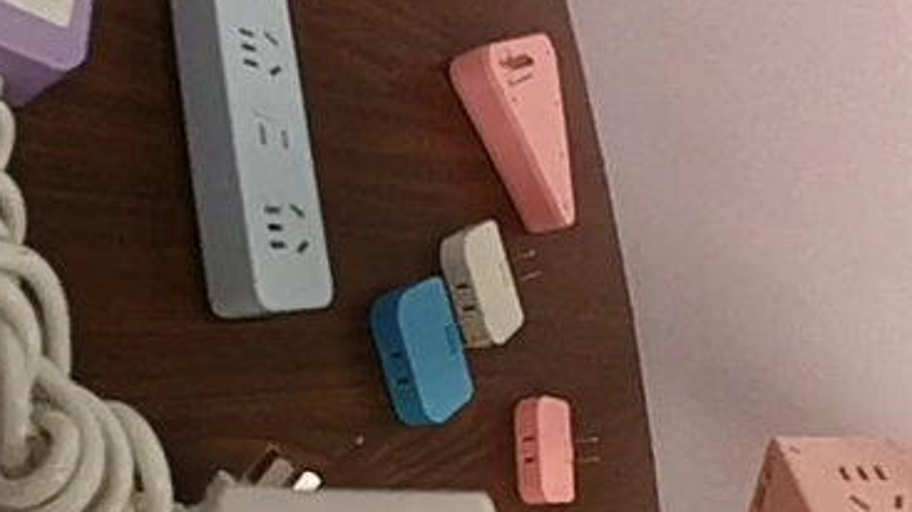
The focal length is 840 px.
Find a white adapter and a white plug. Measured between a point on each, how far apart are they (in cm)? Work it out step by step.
White adapter: at (257, 190), depth ≈ 29.5 cm
White plug: at (478, 272), depth ≈ 44.9 cm
Difference across the image ≈ 10.5 cm
Depth difference = 44.9 − 29.5 = 15.4 cm
Straight-line distance = √(difference across the image² + depth difference²) = √(10.5² + 15.4²) = 18.6 cm
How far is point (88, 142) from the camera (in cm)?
26.9
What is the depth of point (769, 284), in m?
0.71
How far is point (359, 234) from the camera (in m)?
0.39
